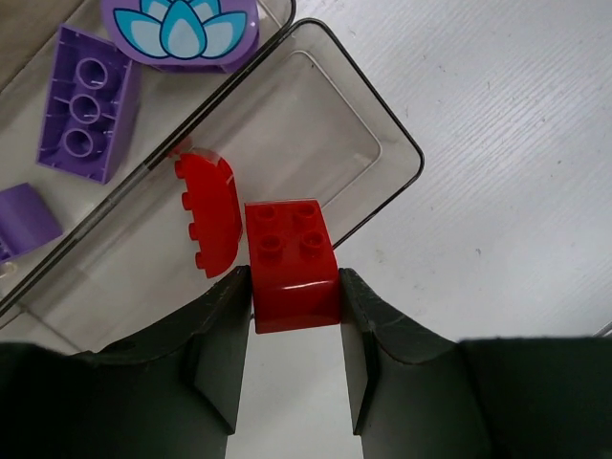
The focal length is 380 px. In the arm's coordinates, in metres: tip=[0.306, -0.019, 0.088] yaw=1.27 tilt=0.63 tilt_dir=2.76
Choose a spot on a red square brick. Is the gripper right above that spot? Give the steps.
Red square brick: pixel (290, 247)
Going straight down, the gripper lands at: (294, 275)
Gap right in the image ≈ -0.001 m
Gap up in the image ≈ 0.012 m
Image right, in the arm's axes = (cos(yaw), sin(yaw)) = (cos(1.27), sin(1.27)) = (0.296, 0.955)
Image up, in the arm's axes = (-sin(yaw), cos(yaw)) = (-0.955, 0.296)
Move = gap right · image right + gap up · image up = -0.001 · (0.296, 0.955) + 0.012 · (-0.955, 0.296) = (-0.012, 0.003) m
New position = tip + move = (0.306, -0.019) + (-0.012, 0.003) = (0.294, -0.016) m
Length of the move = √((-0.012)² + 0.003²) = 0.012 m
Lined up (within 0.02 m)? 0.012 < 0.02, so yes
